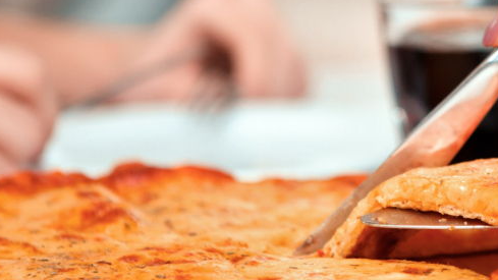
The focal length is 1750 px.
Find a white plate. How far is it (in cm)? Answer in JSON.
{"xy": [228, 138], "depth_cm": 95.8}
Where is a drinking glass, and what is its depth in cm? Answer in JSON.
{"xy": [455, 53], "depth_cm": 81.6}
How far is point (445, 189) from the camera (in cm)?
62.9
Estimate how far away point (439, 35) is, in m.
0.829
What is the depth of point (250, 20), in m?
1.102
